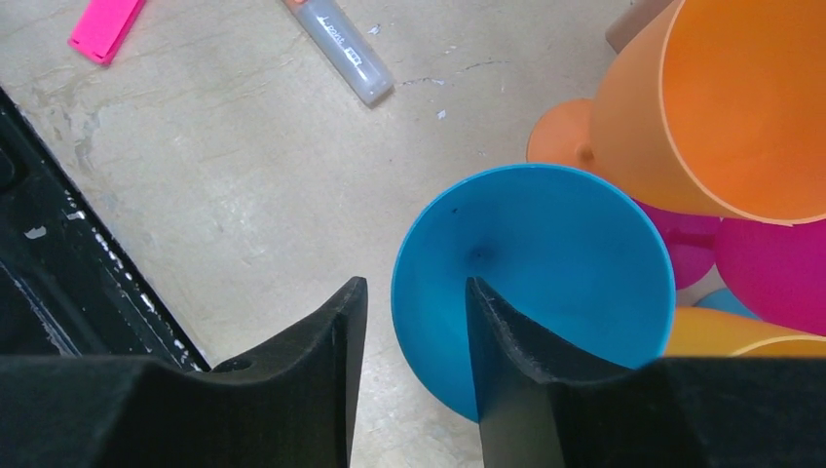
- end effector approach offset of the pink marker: 19.7 cm
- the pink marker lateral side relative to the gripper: left
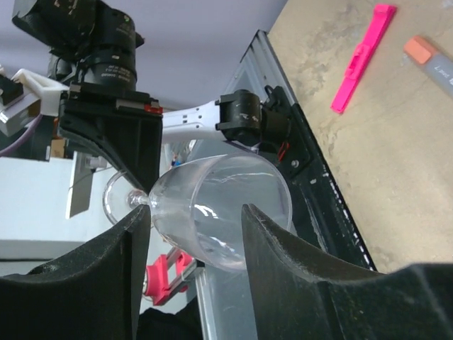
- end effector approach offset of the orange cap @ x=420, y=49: 26.8 cm
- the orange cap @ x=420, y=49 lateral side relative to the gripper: right
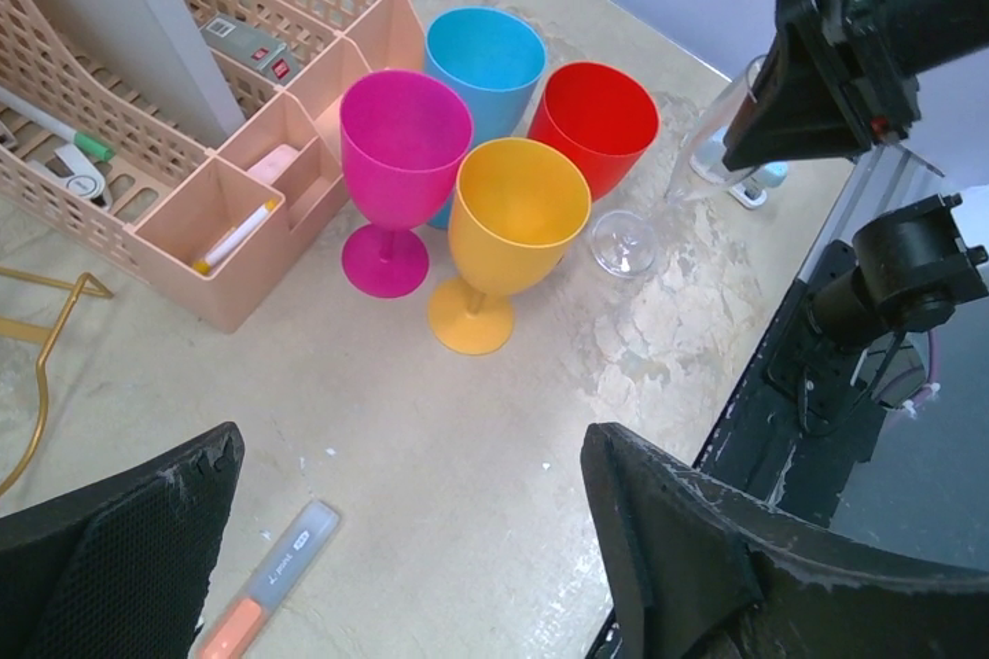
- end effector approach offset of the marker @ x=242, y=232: 26.2 cm
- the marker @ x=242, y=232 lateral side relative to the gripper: left
